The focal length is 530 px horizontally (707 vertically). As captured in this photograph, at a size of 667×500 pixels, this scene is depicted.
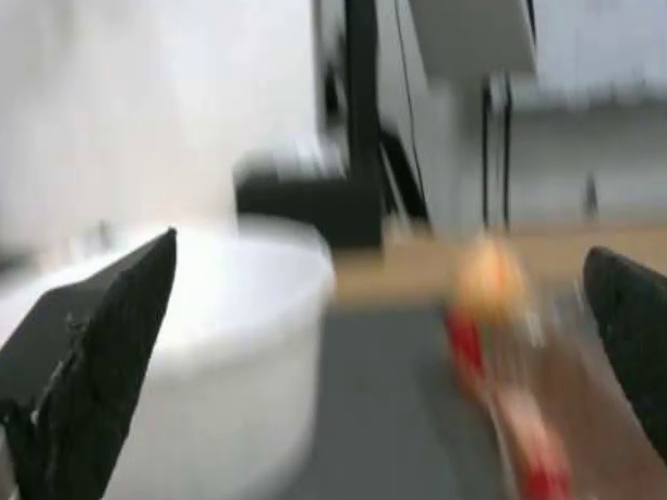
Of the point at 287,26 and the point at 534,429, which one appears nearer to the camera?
the point at 534,429

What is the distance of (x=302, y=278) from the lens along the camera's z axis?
41.2 cm

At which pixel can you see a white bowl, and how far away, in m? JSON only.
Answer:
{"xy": [228, 362], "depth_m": 0.275}

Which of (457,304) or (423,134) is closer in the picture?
(457,304)

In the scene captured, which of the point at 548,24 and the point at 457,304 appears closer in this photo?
the point at 457,304

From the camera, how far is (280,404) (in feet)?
1.019

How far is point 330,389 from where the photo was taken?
1.348ft

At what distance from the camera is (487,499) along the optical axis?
0.959 ft

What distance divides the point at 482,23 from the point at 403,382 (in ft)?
5.235

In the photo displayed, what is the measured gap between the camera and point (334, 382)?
0.421m

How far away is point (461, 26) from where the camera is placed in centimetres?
186.1

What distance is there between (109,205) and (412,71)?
7.498 feet

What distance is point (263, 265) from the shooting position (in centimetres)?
44.8

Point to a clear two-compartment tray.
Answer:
(557,449)

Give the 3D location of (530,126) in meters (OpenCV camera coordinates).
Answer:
(1.094, -0.514, 2.940)

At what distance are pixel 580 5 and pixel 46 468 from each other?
3.104m

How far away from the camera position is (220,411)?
11.11 inches

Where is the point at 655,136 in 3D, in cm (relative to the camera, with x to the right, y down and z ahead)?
(180.8, -47.7, 294.8)

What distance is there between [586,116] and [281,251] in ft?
9.630
